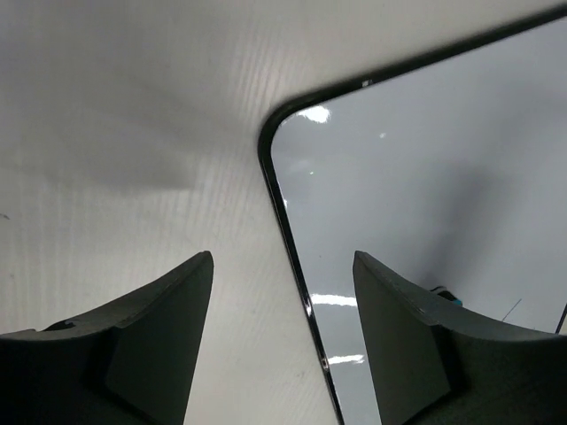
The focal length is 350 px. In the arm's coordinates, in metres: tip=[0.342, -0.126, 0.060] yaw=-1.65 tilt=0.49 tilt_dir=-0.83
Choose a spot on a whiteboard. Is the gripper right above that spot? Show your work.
Whiteboard: pixel (425, 176)
Spot straight below the gripper: (251, 205)
Gap right in the image ~ 0.115 m
Gap up in the image ~ -0.001 m
Image right, in the arm's axes = (cos(yaw), sin(yaw)) = (cos(-1.65), sin(-1.65)) = (-0.079, -0.997)
Image up, in the arm's axes = (-sin(yaw), cos(yaw)) = (0.997, -0.079)
Move = gap right * image right + gap up * image up = 0.115 * (-0.079, -0.997) + (-0.001) * (0.997, -0.079) = (-0.010, -0.115) m
Target = tip + move = (0.342, -0.126) + (-0.010, -0.115) = (0.332, -0.241) m
Distance to move = sqrt((-0.010)**2 + (-0.115)**2) = 0.115 m
Lined up (within 0.02 m)? 0.115 >= 0.02, so no
